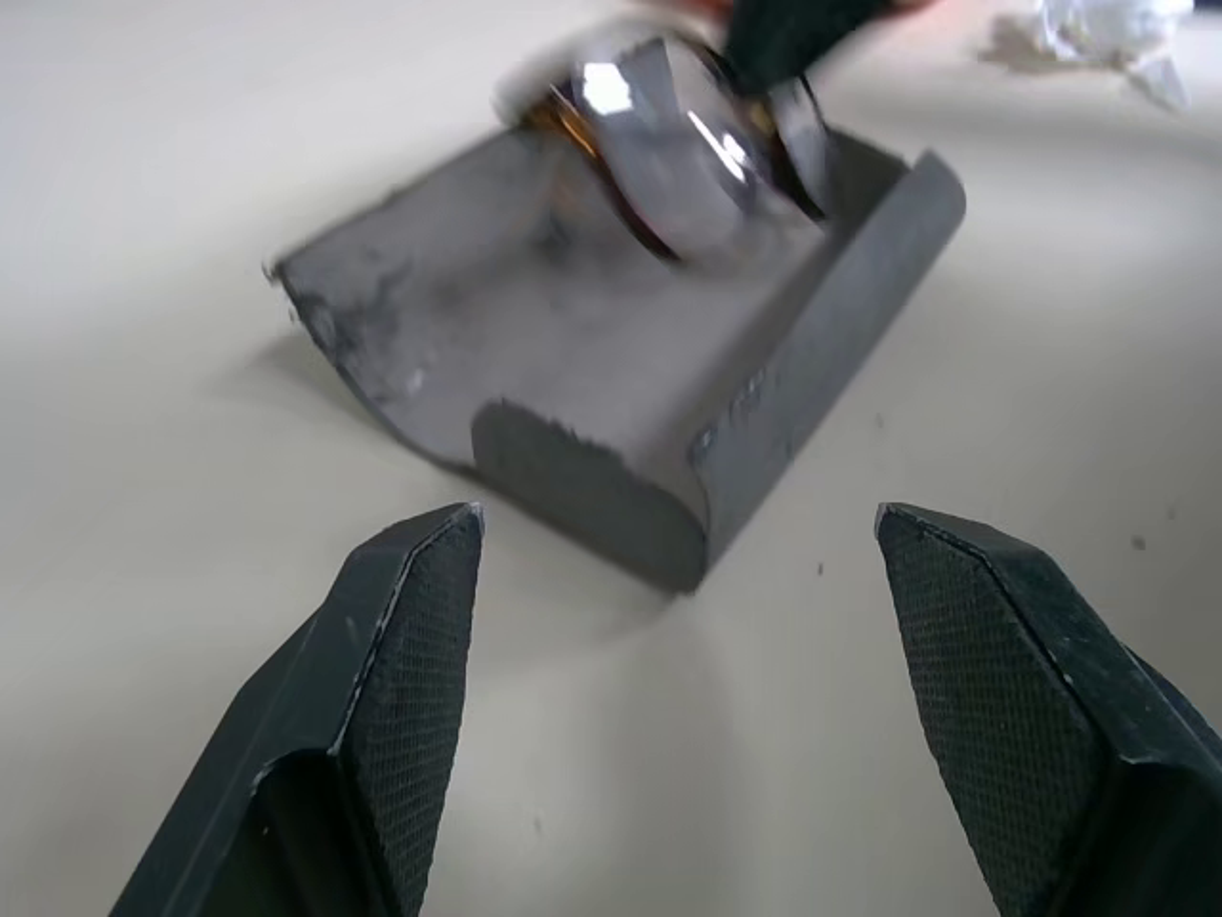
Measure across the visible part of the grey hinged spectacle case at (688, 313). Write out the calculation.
Physical size ≈ 10.8 cm
Edge pixels: (467, 150), (826, 414)
Size in pixels = √((826 - 467)² + (414 - 150)²) = 446 px
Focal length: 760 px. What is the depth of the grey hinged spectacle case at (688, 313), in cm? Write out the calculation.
Depth = focal length · physical size / size in pixels = 760 · 10.8 / 446 = 18.4 cm
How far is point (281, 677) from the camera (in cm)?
6.4
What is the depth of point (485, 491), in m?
0.16
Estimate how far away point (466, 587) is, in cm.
9.8
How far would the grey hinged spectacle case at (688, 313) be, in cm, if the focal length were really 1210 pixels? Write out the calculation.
Depth = focal length · physical size / size in pixels = 1210 · 10.8 / 446 = 29.3 cm
